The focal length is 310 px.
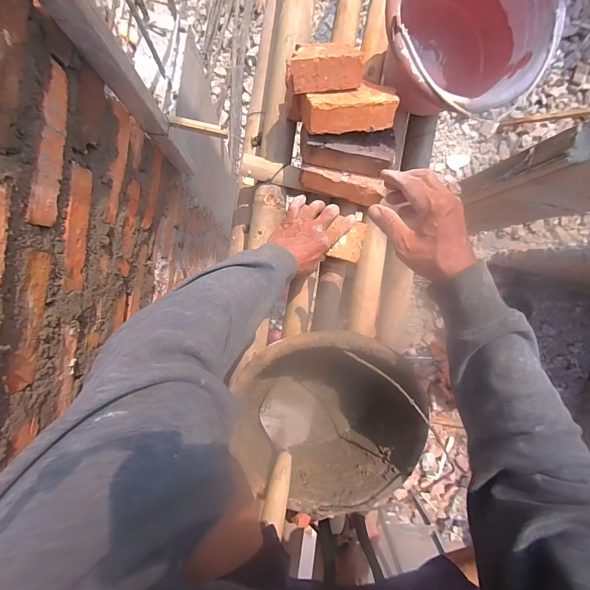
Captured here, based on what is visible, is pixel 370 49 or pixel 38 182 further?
pixel 370 49

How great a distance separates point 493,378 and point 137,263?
1.743 feet

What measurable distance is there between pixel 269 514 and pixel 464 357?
298 millimetres

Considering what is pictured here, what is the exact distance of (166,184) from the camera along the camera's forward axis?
0.601 m

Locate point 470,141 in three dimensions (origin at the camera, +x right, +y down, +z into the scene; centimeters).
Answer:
(128.0, -112.1, 227.1)

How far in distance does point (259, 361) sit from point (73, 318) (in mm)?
229

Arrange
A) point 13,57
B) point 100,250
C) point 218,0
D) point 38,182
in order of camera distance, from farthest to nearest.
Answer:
point 218,0
point 100,250
point 38,182
point 13,57

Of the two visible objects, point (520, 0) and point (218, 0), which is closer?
point (520, 0)

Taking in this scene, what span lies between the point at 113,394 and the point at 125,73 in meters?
0.342

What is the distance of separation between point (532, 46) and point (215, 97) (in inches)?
81.57

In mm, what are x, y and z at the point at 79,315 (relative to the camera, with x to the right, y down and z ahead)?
(-261, 24, 377)

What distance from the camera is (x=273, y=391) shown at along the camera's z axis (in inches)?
21.14

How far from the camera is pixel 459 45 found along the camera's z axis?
0.541m

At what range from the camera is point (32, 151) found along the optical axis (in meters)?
0.277

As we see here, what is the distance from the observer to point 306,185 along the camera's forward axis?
52.9cm

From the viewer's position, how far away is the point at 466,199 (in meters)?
1.007

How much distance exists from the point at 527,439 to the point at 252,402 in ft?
1.181

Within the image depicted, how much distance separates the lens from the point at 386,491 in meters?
0.447

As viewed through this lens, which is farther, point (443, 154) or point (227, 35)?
point (443, 154)

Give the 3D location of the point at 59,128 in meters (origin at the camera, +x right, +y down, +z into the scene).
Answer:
(-0.231, -0.164, 0.307)

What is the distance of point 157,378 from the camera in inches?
8.00

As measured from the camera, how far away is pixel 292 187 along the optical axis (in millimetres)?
547

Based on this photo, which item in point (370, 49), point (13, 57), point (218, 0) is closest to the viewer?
point (13, 57)
